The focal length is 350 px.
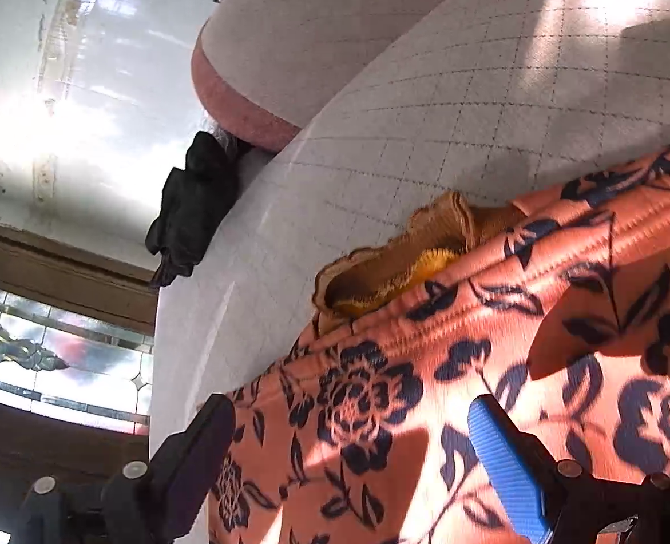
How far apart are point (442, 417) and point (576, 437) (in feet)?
0.199

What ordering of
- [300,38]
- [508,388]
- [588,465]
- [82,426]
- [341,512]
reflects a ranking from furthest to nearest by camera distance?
1. [82,426]
2. [300,38]
3. [341,512]
4. [508,388]
5. [588,465]

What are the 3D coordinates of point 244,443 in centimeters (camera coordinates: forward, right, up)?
(25.9, -7.6, -14.0)

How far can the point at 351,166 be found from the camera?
30.8 cm

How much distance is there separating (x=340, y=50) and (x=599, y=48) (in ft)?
1.061

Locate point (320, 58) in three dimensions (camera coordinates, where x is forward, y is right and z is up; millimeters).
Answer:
(393, -21, 275)

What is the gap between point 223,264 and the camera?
497mm

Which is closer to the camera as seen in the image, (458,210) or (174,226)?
(458,210)

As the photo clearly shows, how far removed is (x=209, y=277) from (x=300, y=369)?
0.351 metres

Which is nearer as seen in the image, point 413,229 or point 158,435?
point 413,229

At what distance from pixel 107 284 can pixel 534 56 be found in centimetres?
130.0

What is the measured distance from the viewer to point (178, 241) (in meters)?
0.545

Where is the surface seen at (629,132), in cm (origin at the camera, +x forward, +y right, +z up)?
(11.8, 14.3, 7.3)

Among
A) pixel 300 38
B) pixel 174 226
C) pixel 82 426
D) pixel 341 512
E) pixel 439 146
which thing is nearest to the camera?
pixel 341 512

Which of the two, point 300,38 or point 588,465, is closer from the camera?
point 588,465

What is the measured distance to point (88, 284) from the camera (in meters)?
1.011

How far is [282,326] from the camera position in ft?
1.021

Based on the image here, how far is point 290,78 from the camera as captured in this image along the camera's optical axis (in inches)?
16.46

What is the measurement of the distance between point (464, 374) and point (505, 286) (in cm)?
4.2

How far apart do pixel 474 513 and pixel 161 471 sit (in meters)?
0.115

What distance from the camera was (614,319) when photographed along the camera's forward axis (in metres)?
0.093

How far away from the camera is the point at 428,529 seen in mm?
117

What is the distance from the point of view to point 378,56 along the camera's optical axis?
0.365 m
